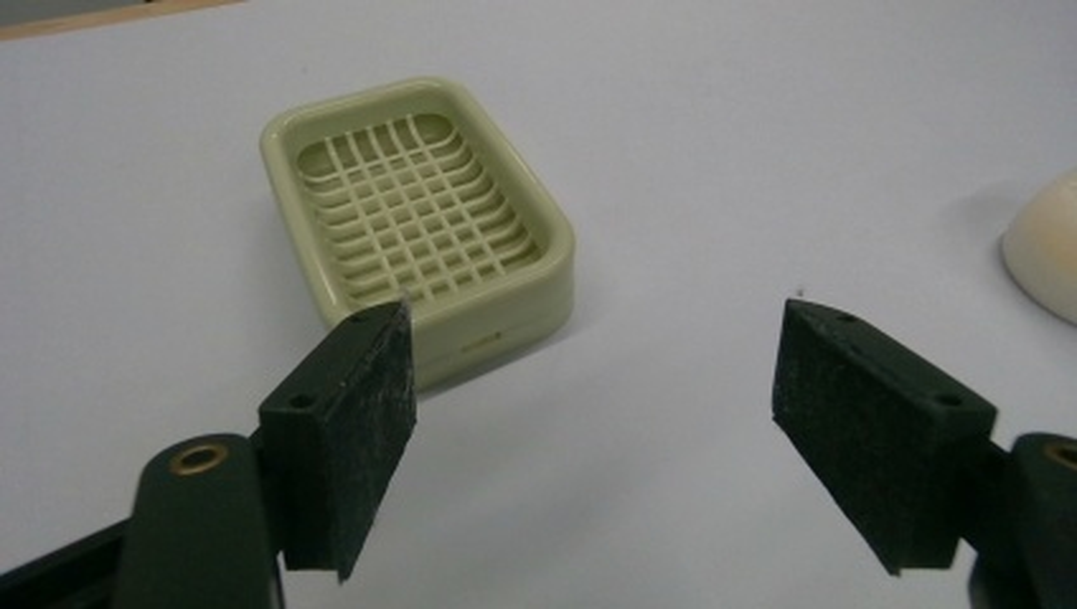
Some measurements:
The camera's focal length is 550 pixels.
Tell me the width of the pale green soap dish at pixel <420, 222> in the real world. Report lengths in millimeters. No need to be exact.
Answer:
I'd say 84 mm.
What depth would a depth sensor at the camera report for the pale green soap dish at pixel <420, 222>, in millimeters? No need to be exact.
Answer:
I'd say 203 mm.
